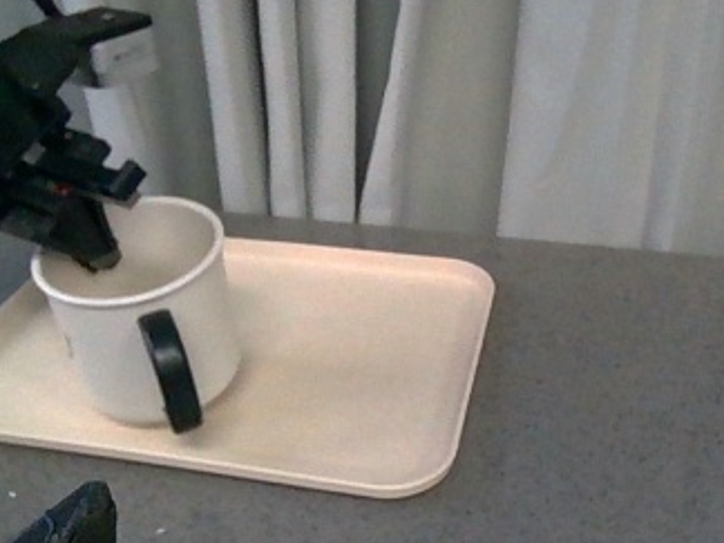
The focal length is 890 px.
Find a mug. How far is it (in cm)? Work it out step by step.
Pixel: (146, 325)
Edges: (72, 355), (226, 281)
Span in pixels = √((226 − 72)² + (355 − 281)²) = 171 px
True span ≈ 8.8 cm
Depth = focal length × true span ÷ span in pixels = 890 × 8.8 ÷ 171 = 45.8 cm
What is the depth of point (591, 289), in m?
0.613
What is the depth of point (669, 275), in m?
0.628
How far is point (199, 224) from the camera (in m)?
0.487
